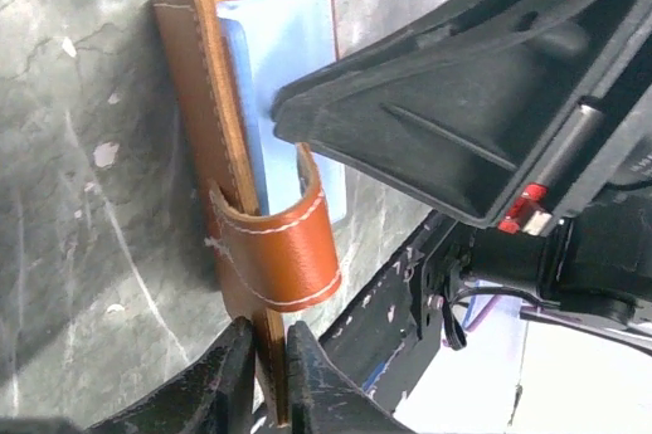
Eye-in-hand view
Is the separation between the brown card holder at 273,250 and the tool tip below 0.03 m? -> No.
